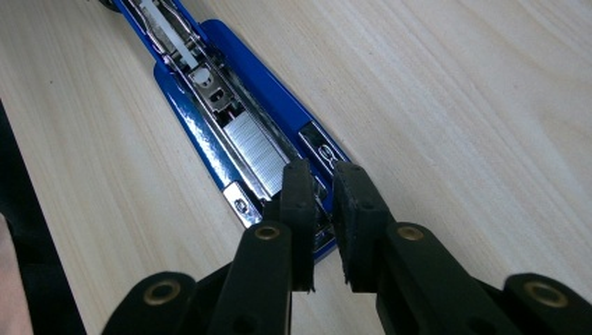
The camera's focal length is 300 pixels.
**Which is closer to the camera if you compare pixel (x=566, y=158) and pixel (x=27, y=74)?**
Pixel (x=566, y=158).

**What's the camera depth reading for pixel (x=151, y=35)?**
0.144 meters.

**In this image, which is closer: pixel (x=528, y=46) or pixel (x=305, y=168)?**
Pixel (x=305, y=168).

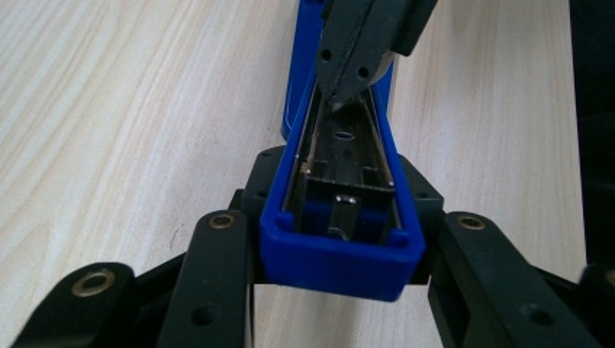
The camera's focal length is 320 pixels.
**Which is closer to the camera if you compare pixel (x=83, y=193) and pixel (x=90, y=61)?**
Pixel (x=83, y=193).

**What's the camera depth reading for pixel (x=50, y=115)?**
0.162 meters.

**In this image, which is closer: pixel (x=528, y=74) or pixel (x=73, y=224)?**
Pixel (x=73, y=224).

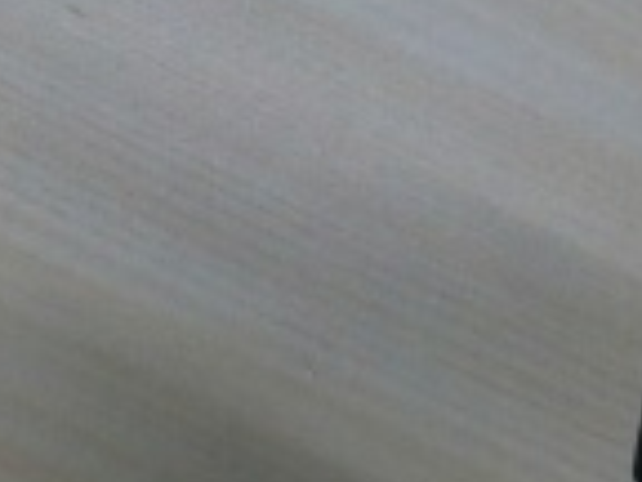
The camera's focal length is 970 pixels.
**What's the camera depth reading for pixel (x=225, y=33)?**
0.154 meters.

